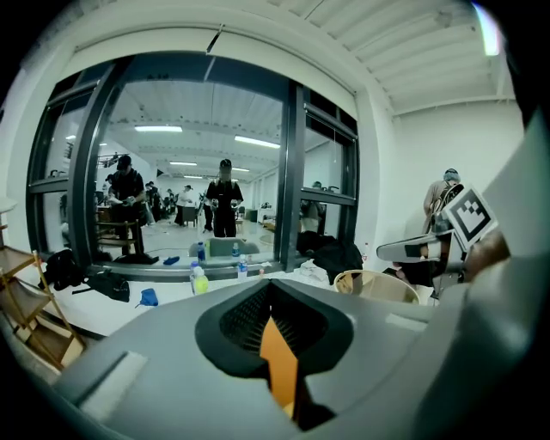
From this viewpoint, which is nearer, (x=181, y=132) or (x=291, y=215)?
(x=291, y=215)

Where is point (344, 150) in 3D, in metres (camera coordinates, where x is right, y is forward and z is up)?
(0.892, 1.410, 0.867)

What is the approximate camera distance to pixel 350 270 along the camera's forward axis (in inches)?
36.87

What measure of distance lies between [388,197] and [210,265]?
1.989 meters

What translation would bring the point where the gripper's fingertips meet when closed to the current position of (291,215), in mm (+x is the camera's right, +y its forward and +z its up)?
(128, 858, 82)

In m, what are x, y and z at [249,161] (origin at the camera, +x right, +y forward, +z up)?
(-1.014, 5.133, 2.447)

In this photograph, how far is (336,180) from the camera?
1.549m

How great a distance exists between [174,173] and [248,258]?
5651 mm

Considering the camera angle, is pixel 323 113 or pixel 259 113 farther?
pixel 259 113

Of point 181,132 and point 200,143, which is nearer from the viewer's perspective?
point 181,132

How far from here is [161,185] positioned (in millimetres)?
4303

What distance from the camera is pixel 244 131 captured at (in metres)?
2.943

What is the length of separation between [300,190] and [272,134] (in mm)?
2973

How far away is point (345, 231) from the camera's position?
148.1 centimetres

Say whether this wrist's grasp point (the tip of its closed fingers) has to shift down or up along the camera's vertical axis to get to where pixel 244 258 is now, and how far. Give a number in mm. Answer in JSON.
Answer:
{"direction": "down", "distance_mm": 207}

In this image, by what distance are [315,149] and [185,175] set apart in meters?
5.078

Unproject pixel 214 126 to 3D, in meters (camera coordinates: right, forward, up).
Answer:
(-1.465, 2.635, 2.287)

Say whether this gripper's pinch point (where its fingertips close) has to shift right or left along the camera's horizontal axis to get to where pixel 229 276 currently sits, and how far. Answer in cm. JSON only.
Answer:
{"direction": "left", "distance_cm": 32.0}

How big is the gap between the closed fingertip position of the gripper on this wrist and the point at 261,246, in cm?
158.2

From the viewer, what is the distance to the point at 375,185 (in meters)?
1.156

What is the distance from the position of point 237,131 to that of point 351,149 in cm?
281.1

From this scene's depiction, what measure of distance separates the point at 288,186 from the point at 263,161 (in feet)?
16.082

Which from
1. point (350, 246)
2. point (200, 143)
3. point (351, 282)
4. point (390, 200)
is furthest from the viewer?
point (200, 143)

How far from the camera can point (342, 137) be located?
122.9 cm

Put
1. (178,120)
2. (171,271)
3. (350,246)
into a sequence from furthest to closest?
1. (178,120)
2. (350,246)
3. (171,271)

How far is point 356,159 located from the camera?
4.256 feet

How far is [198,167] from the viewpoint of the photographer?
483.7 centimetres
